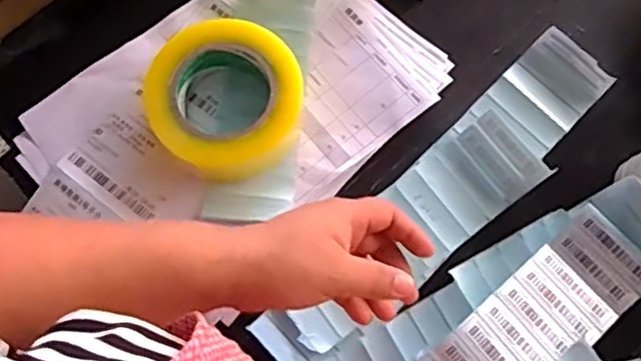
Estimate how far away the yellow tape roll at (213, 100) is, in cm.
53.7
